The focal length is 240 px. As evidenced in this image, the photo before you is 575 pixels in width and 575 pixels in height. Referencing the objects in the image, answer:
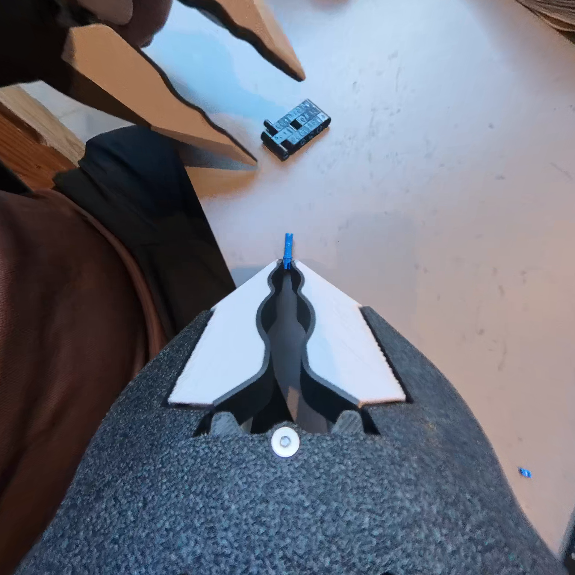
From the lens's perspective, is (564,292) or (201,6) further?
(564,292)

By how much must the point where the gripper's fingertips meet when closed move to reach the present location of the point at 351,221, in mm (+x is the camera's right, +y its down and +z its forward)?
(43, -30, 9)

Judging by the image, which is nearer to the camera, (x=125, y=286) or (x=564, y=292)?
(x=564, y=292)

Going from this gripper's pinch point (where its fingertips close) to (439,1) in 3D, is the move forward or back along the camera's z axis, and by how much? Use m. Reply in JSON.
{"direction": "forward", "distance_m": 0.049}

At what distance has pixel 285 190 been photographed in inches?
6.64

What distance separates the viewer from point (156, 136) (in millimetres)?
306

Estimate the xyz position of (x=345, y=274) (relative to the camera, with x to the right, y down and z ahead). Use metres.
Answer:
(0.037, -0.008, 0.153)

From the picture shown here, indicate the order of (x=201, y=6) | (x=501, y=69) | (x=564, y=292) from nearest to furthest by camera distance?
(x=201, y=6) → (x=564, y=292) → (x=501, y=69)

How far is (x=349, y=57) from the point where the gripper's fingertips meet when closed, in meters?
0.18

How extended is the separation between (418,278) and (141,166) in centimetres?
32.4

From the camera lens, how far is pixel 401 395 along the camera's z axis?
65 mm

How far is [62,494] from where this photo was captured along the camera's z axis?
0.16 m

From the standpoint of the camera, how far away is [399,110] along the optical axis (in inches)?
7.06

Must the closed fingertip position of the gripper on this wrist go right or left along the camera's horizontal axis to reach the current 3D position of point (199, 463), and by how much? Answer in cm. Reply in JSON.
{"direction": "left", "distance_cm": 1.7}

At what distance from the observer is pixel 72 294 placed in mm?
175

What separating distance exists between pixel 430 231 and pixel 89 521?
0.618ft

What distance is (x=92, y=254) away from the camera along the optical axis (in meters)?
0.21

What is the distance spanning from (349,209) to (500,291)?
104 mm

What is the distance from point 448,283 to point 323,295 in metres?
0.10

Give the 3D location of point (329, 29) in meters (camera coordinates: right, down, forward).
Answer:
(0.035, -0.213, 0.199)

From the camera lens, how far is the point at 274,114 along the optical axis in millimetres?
183

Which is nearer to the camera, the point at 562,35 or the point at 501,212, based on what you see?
the point at 501,212

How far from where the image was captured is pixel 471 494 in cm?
4.7

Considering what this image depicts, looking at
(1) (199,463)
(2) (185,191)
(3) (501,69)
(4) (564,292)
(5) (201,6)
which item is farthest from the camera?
(2) (185,191)

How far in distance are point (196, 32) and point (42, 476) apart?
0.34 m

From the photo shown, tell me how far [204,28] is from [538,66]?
0.27 m

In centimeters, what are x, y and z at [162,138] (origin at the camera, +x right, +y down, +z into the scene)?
(-15.8, -18.8, 30.5)
